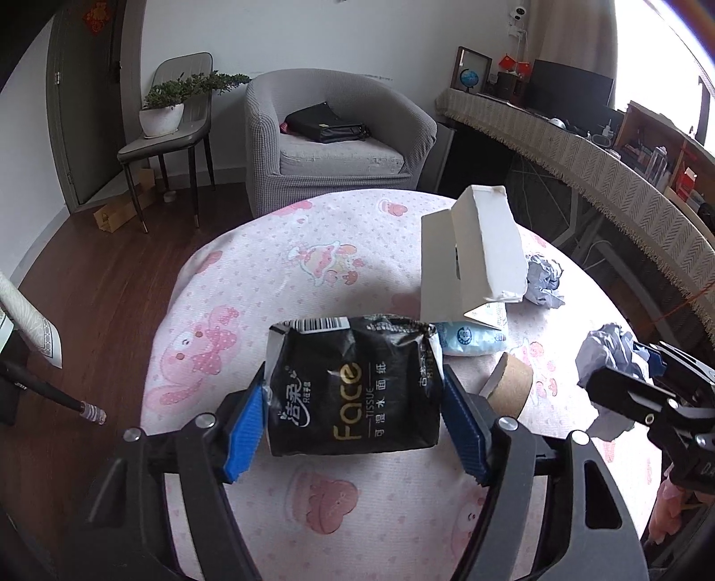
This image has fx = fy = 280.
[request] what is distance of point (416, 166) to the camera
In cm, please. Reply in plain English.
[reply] 99.6 cm or so.
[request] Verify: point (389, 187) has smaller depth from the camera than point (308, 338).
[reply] No.
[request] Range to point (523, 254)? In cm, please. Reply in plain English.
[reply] Estimated at 13.0 cm.
